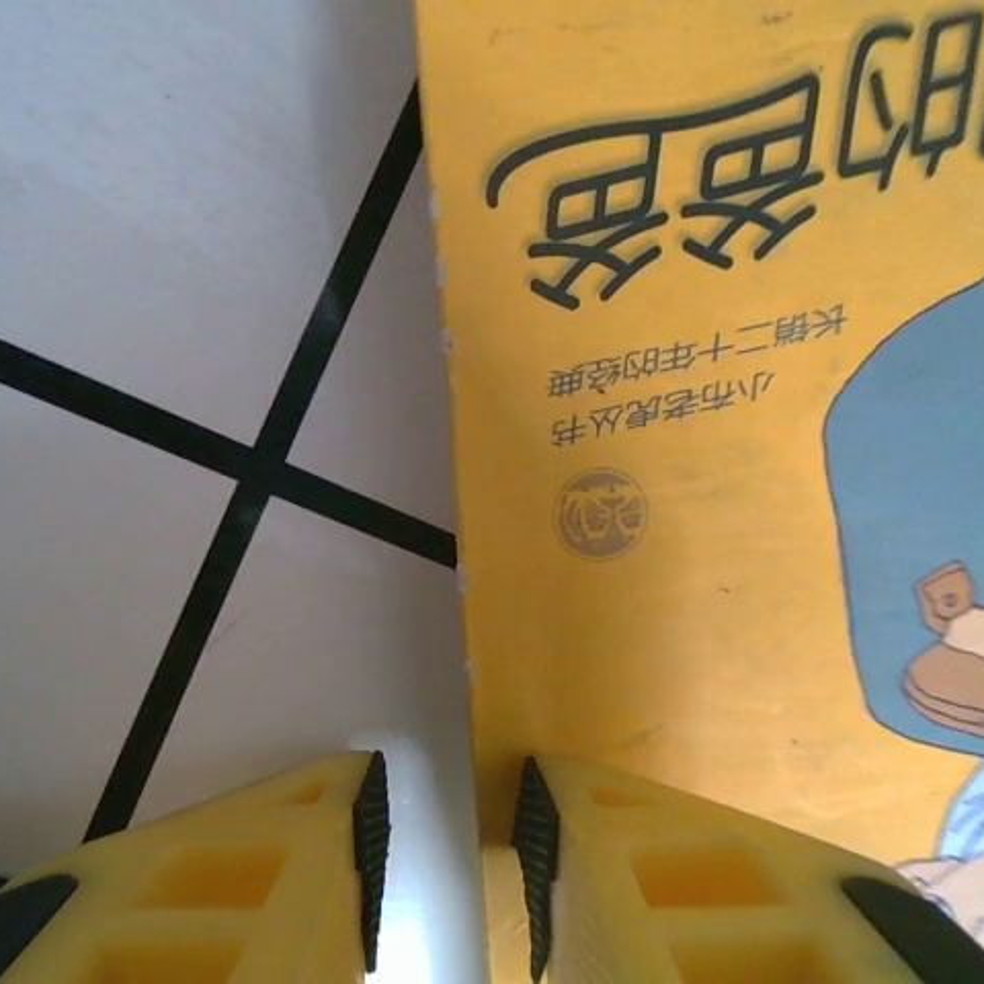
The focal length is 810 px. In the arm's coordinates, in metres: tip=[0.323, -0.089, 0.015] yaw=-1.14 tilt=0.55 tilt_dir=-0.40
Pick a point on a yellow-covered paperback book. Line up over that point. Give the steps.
Yellow-covered paperback book: at (773, 267)
Spot straight below the gripper: (425, 759)
Offset right in the image ≈ 0.032 m
Offset up in the image ≈ 0.059 m
Image right, in the arm's axes = (cos(yaw), sin(yaw)) = (cos(-1.14), sin(-1.14)) = (0.418, -0.909)
Image up, in the arm's axes = (-sin(yaw), cos(yaw)) = (0.909, 0.418)
Move = offset right · image right + offset up · image up = 0.032 · (0.418, -0.909) + 0.059 · (0.909, 0.418) = (0.067, -0.004) m
Target = tip + move = (0.323, -0.089) + (0.067, -0.004) = (0.390, -0.093) m
Distance to move = √(0.067² + (-0.004)²) = 0.067 m
Lined up to begin with (within 0.02 m)? 0.067 ≥ 0.02, so no
